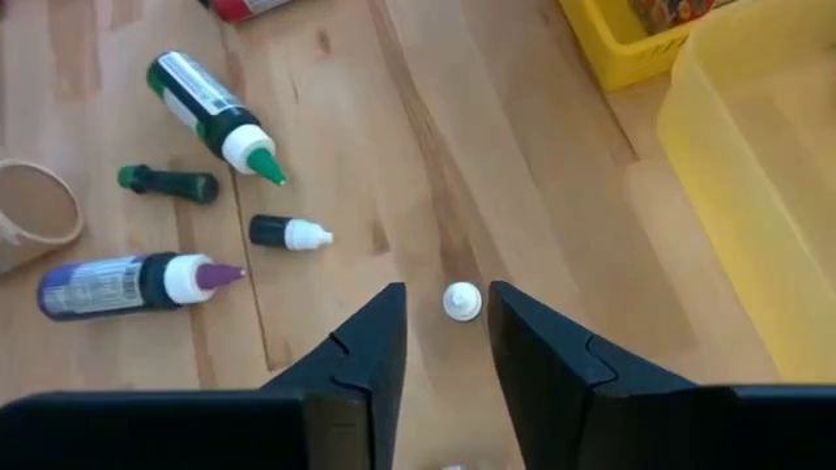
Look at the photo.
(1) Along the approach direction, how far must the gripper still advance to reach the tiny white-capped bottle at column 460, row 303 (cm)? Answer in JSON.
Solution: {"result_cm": 9.4}
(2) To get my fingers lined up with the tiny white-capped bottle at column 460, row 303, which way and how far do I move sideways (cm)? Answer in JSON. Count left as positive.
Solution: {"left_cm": -1.2}
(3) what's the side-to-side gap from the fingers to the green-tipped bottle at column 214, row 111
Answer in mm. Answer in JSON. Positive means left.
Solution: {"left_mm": 128}
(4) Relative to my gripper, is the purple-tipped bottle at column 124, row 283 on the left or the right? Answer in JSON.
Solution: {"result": "left"}
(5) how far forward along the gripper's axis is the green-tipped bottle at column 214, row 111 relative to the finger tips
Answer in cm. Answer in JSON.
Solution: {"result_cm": 15.8}
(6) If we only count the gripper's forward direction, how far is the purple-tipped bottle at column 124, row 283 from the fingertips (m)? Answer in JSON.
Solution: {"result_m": 0.111}
